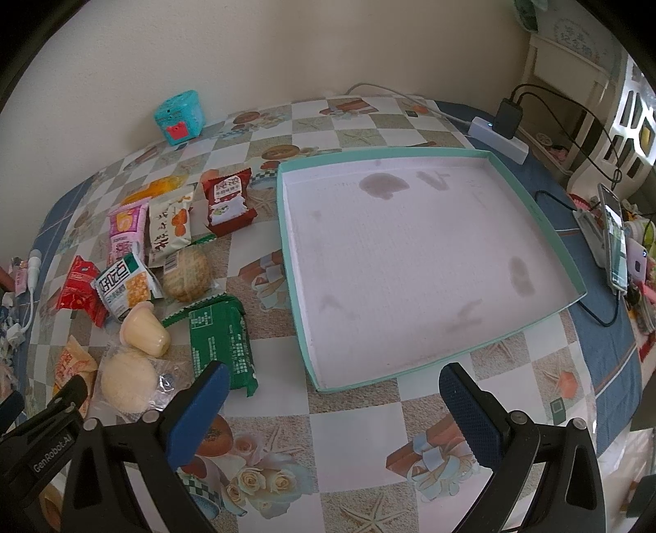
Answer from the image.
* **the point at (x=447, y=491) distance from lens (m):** 0.124
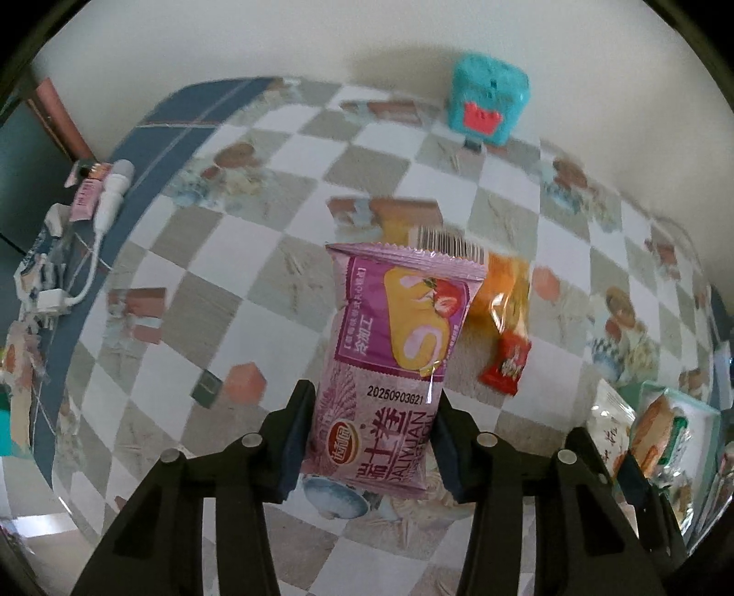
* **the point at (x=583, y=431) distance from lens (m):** 0.120
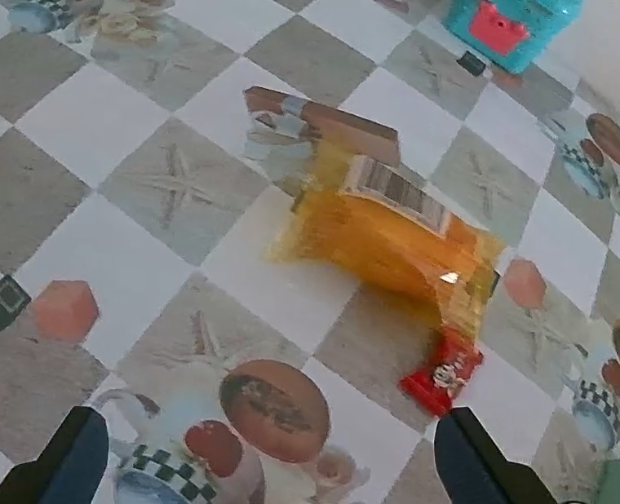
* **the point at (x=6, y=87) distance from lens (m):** 0.239
